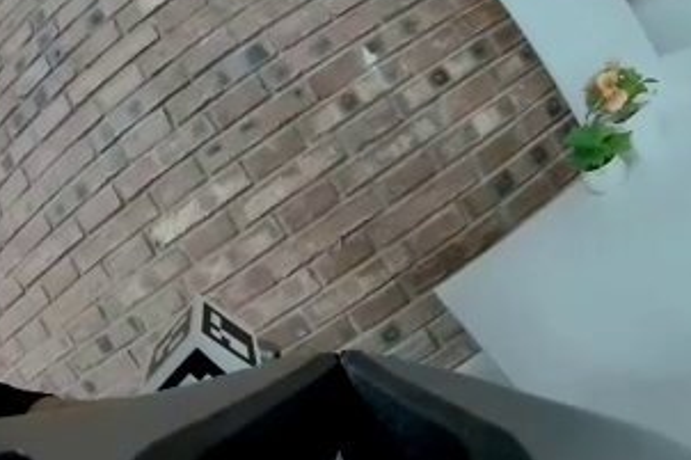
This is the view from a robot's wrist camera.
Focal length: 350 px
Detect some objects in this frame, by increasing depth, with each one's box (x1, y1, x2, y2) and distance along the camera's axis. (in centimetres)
- white cube with black markers: [142, 298, 270, 394], 19.9 cm
- potted artificial flower: [565, 114, 632, 195], 39.2 cm

